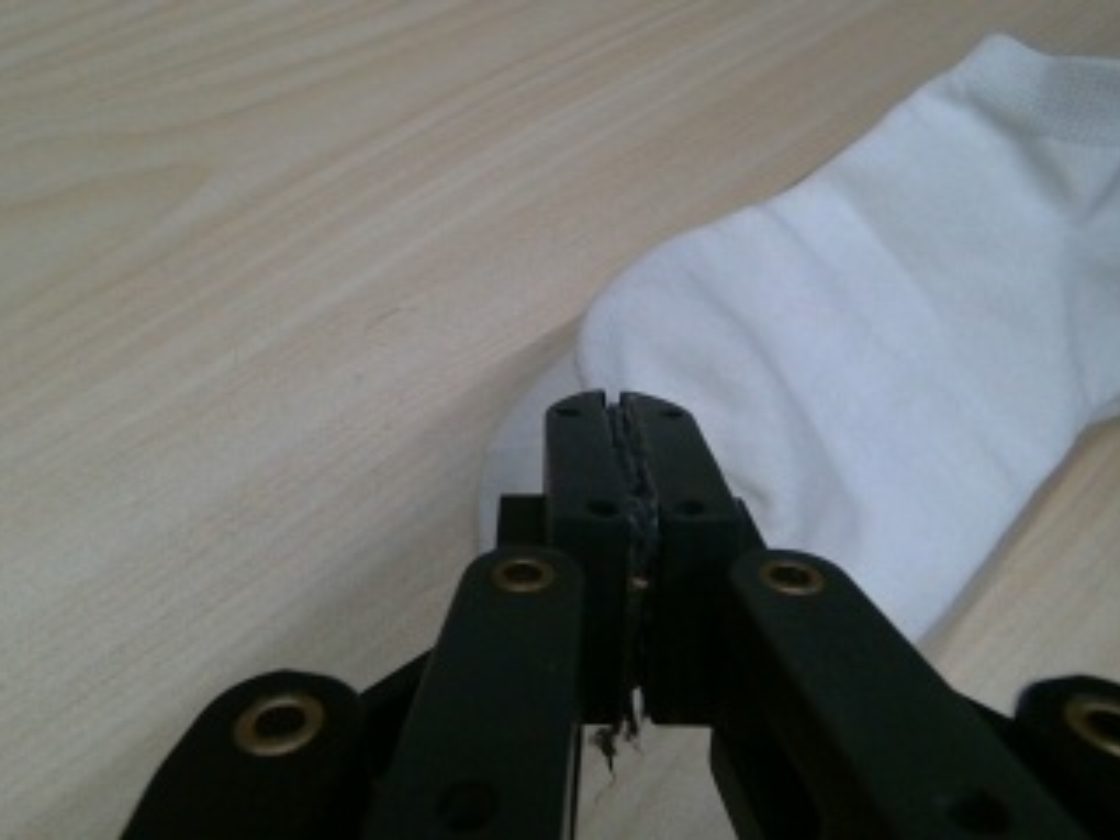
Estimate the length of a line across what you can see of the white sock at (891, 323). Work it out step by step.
Actual span ~ 8.0 cm
Opposite edges: (771, 203), (1044, 475)
Apparent span = sqrt((1044 - 771)**2 + (475 - 203)**2) = 385 px
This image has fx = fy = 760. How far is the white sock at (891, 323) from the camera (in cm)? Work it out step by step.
Distance from the camera = focal length * actual span / apparent span = 760 * 8.0 / 385 = 15.8 cm
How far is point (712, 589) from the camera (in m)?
0.074
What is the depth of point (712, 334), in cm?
12.0
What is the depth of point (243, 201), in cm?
17.5
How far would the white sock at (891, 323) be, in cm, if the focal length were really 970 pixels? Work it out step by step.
Distance from the camera = focal length * actual span / apparent span = 970 * 8.0 / 385 = 20.2 cm
